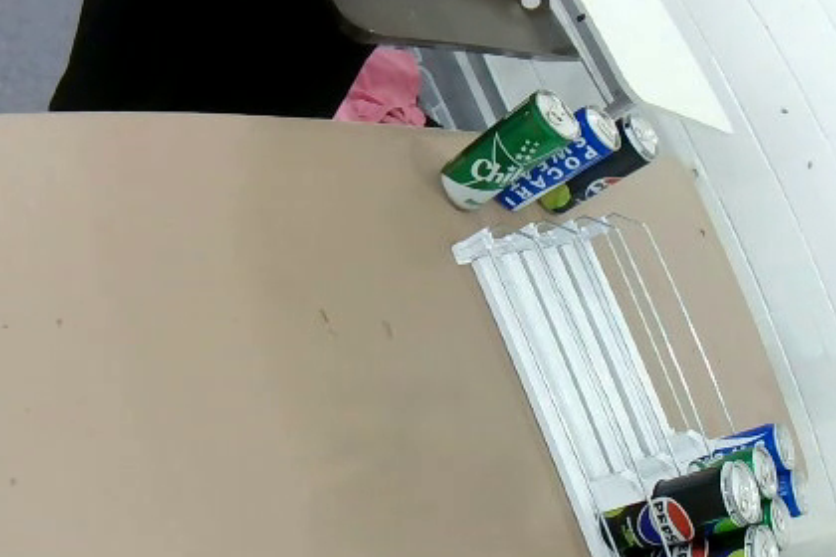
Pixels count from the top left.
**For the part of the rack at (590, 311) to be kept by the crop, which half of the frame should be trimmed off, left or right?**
left

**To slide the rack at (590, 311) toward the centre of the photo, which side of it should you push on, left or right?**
right

